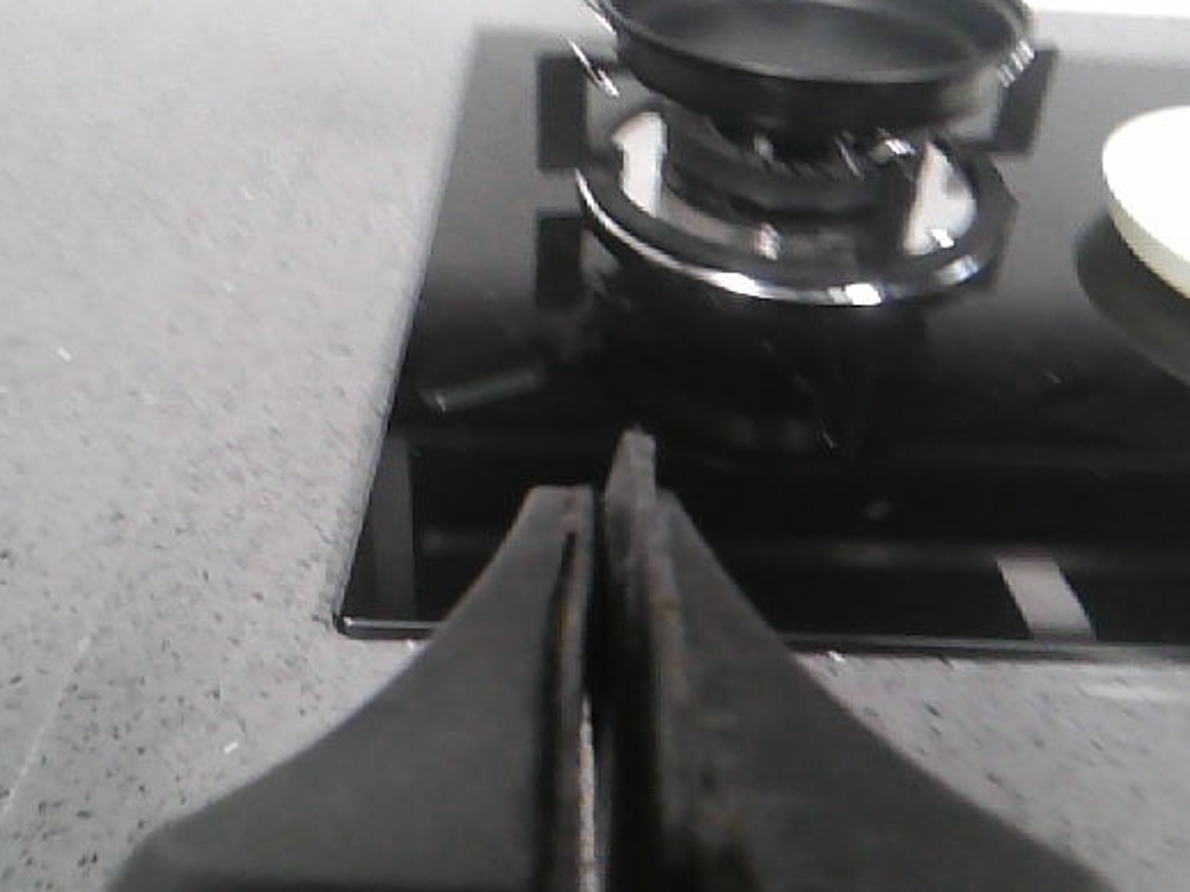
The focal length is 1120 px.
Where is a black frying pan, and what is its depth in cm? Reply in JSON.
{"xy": [787, 37], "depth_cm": 47.2}
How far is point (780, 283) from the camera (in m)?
0.408
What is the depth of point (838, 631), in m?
0.288
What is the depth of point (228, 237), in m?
0.436
